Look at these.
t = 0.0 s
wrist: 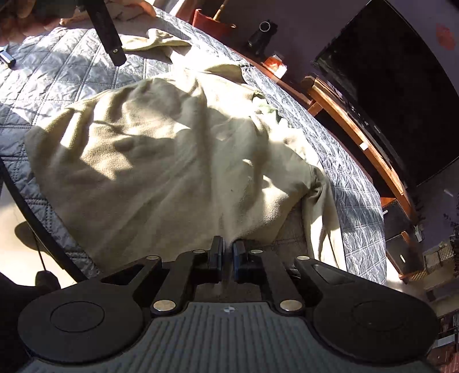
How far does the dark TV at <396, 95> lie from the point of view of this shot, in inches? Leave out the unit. 31.4
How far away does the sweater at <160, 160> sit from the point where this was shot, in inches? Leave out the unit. 9.5
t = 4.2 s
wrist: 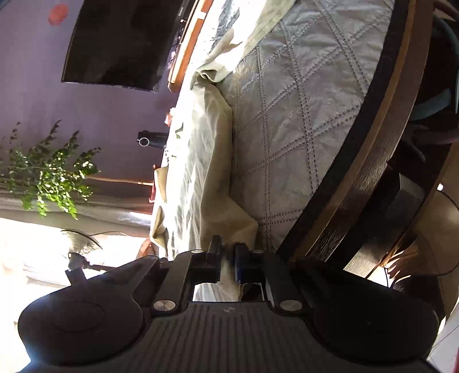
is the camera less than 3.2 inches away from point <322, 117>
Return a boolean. False
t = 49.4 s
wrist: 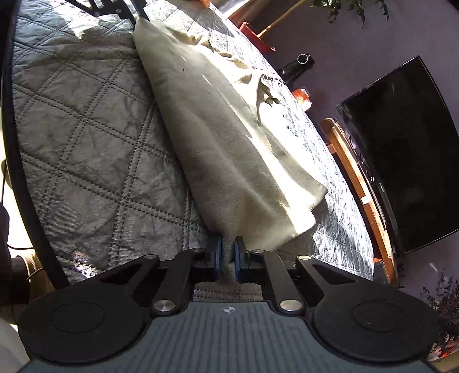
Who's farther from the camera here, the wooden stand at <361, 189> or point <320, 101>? point <320, 101>
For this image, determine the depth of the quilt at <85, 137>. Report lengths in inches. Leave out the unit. 5.1
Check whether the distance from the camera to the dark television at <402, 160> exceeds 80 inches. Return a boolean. False
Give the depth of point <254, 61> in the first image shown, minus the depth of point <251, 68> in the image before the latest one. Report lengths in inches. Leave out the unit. 32.6
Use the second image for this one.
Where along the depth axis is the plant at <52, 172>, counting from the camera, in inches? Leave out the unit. 37.2
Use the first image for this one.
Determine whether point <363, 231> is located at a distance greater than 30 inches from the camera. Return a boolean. False
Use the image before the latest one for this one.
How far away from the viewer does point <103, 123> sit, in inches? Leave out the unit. 46.5
